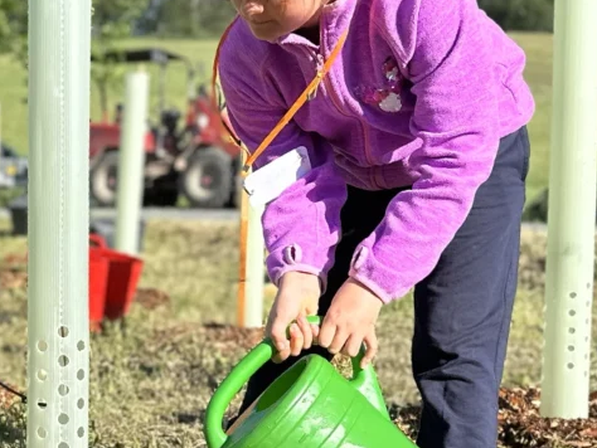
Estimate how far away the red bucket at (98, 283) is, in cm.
492.2
